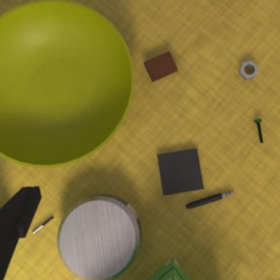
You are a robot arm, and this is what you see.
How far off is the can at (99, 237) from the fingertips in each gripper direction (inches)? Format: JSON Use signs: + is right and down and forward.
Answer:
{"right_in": -2.8, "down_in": 8.5, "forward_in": 6.6}
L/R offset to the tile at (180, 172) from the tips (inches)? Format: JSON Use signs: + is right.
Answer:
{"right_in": 0.5}
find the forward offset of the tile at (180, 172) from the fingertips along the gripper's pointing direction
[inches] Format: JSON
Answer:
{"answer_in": 9.0}
